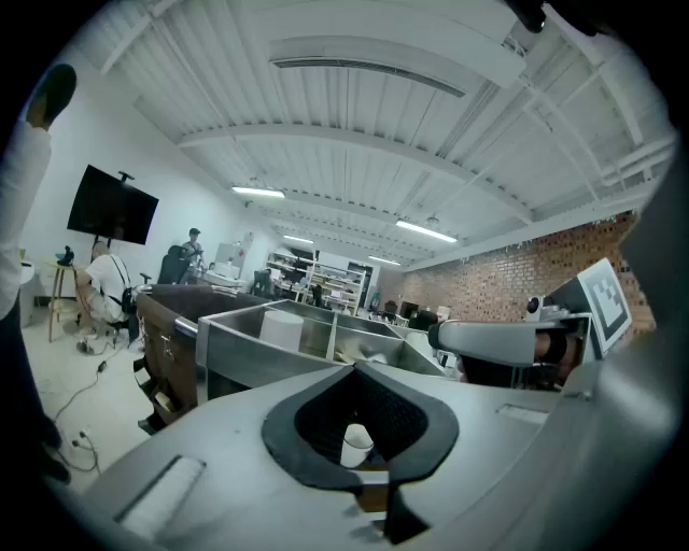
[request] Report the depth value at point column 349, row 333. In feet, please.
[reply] 1.4 feet
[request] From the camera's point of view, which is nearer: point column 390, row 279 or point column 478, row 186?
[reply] point column 478, row 186
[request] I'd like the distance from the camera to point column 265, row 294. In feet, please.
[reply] 13.7 feet
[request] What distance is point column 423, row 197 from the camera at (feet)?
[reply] 7.5 feet
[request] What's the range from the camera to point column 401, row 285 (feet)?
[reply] 13.6 feet
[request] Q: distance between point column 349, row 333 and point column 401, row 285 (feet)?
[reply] 13.2 feet
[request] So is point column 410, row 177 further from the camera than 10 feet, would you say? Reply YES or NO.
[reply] NO
